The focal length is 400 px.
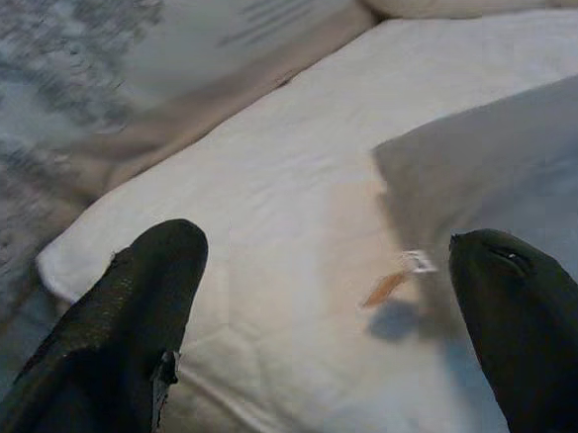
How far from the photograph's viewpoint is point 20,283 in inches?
20.81

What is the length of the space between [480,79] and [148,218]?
0.559 metres

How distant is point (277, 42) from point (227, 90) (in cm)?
19.2

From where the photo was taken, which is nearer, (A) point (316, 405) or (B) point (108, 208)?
(A) point (316, 405)

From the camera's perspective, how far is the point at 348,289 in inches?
13.88

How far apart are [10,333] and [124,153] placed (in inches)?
12.12

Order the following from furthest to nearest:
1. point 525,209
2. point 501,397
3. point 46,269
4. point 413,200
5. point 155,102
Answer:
1. point 155,102
2. point 46,269
3. point 413,200
4. point 525,209
5. point 501,397

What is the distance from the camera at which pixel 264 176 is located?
1.817 feet

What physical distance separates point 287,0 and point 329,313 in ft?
2.725

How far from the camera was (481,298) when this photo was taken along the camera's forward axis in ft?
0.282

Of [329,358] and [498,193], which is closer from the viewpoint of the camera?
[498,193]

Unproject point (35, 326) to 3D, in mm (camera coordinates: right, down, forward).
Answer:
(-354, 154, 565)

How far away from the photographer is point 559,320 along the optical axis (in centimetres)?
6.4

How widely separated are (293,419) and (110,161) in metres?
0.510

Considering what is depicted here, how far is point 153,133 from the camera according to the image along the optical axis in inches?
27.81

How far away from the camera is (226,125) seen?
2.492ft

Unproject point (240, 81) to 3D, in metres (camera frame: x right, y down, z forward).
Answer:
(-0.102, -0.282, 0.841)

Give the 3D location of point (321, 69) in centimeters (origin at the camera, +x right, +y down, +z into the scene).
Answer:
(7.3, -33.3, 90.9)

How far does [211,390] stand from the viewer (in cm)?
37.2

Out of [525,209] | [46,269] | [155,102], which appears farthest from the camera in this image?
[155,102]

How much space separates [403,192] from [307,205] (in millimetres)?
152

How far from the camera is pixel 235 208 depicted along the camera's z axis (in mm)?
509

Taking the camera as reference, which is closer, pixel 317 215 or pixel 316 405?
pixel 316 405
